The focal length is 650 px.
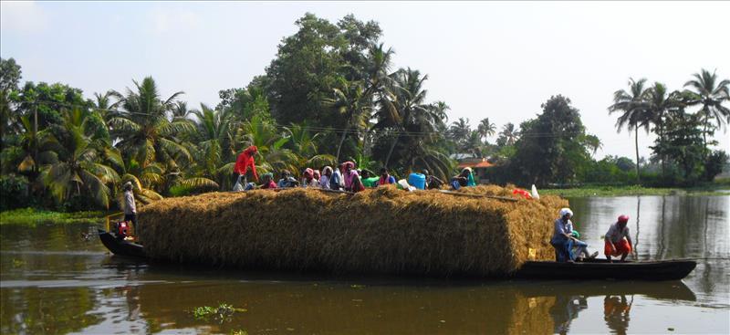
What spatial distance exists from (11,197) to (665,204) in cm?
3756

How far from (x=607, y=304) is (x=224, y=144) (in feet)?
76.0

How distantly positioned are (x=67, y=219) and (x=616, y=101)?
54296 mm

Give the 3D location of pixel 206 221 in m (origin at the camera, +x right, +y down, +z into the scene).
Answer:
(-3.62, 1.23, 14.81)

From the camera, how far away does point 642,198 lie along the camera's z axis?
168 ft

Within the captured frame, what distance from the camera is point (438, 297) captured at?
11852 mm

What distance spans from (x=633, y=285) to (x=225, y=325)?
7.95 metres

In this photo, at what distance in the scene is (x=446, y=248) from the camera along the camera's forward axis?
1295 centimetres

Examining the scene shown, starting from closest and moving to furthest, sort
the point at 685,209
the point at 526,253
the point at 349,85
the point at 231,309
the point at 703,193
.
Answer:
the point at 231,309, the point at 526,253, the point at 685,209, the point at 349,85, the point at 703,193

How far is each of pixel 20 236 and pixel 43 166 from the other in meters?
8.36

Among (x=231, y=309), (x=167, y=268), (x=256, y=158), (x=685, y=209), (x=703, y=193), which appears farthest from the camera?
(x=703, y=193)

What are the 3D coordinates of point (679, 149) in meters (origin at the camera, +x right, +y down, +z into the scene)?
(29.00, -1.68, 59.84)

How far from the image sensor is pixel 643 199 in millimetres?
49750

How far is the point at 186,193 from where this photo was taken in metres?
28.6

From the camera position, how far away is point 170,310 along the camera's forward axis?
1103 centimetres

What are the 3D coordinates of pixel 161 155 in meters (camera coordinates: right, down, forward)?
(-10.03, -0.59, 32.03)

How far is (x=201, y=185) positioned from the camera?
93.6 ft

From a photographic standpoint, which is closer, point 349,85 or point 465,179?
point 465,179

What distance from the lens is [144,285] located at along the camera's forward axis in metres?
13.3

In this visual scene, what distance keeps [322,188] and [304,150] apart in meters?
20.7

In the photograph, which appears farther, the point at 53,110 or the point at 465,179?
the point at 53,110

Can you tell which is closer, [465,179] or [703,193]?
[465,179]

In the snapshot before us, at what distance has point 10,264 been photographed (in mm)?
16125
